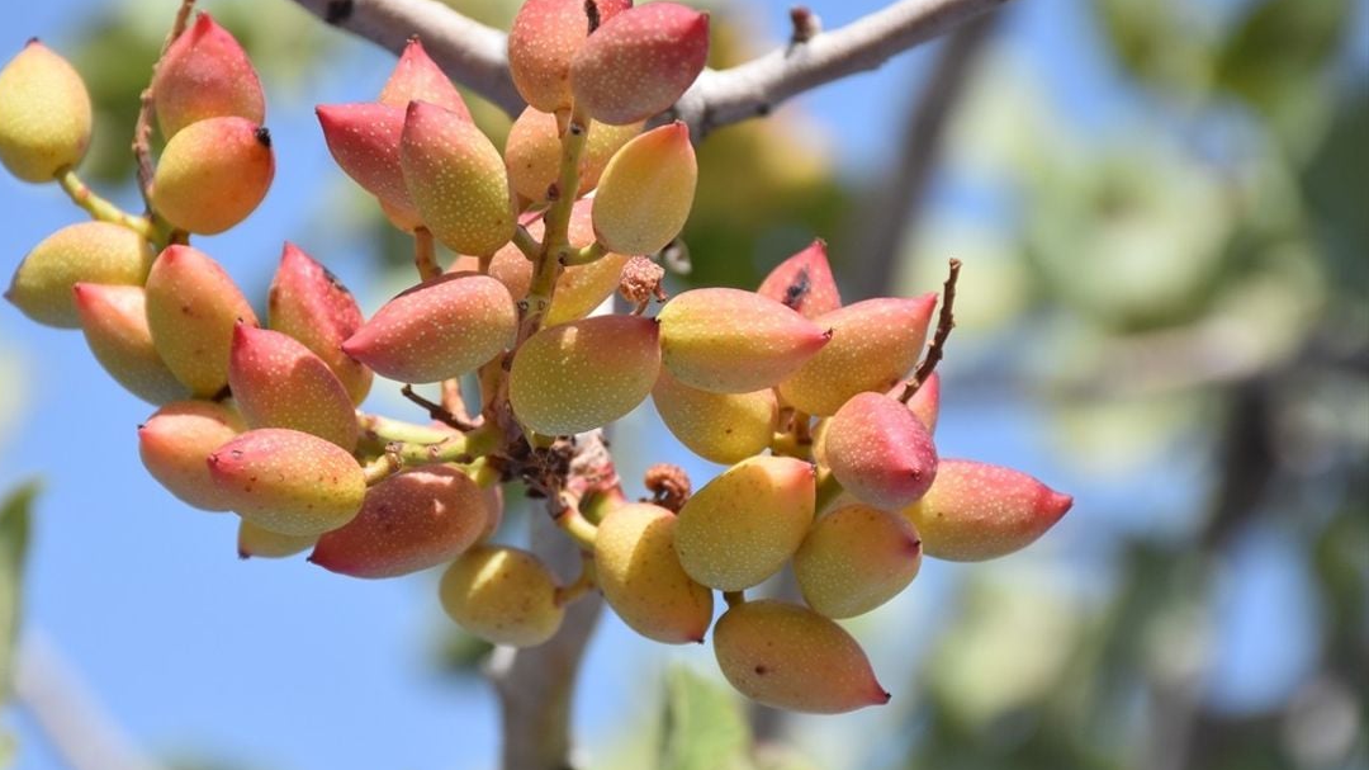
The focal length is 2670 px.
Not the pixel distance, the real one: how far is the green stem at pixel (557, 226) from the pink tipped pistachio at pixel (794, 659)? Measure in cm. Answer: I'd say 6 centimeters.
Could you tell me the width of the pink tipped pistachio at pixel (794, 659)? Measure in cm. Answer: My estimate is 1 centimeter.
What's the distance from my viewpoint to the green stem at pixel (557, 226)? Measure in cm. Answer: Close to 30 centimeters.
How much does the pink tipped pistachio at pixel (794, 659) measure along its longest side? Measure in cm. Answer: Probably 2 centimeters.
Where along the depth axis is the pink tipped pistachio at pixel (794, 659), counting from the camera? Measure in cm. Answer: The camera is 31 centimeters from the pink tipped pistachio at pixel (794, 659).
